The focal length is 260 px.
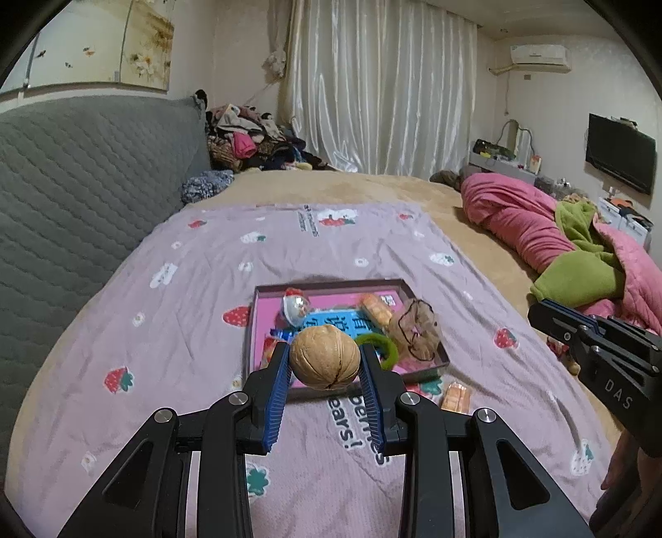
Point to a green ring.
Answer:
[377, 349]

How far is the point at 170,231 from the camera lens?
27.97 inches

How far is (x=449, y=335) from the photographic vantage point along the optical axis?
43.4cm

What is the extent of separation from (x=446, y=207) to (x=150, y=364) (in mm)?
1248

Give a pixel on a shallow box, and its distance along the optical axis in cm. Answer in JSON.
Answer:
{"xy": [331, 283], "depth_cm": 51.7}

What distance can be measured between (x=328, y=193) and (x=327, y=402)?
0.999 meters

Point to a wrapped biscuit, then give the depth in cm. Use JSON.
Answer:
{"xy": [375, 309], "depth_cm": 45.4}

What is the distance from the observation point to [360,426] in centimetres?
30.1

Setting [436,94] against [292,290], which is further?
[436,94]

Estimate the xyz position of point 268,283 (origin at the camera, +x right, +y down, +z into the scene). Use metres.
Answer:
(-0.123, 0.000, 0.535)

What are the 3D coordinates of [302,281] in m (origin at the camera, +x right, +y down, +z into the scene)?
(-0.051, -0.003, 0.537)

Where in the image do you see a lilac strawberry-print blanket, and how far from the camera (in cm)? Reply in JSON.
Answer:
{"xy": [206, 289], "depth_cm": 50.7}

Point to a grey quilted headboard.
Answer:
[82, 186]

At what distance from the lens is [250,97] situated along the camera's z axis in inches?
78.73

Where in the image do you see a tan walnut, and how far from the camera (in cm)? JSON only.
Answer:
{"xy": [325, 357], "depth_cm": 10.2}

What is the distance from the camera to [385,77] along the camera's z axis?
77.37 inches

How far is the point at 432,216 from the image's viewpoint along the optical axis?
968mm

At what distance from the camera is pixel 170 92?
1.118m

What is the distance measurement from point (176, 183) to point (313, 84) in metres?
1.818

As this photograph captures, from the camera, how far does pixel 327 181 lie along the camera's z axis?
4.356 ft

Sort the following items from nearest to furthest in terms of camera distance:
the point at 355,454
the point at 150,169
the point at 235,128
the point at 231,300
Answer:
the point at 355,454 → the point at 231,300 → the point at 150,169 → the point at 235,128

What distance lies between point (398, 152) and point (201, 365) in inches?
110.79

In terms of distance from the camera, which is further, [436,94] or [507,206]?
[436,94]
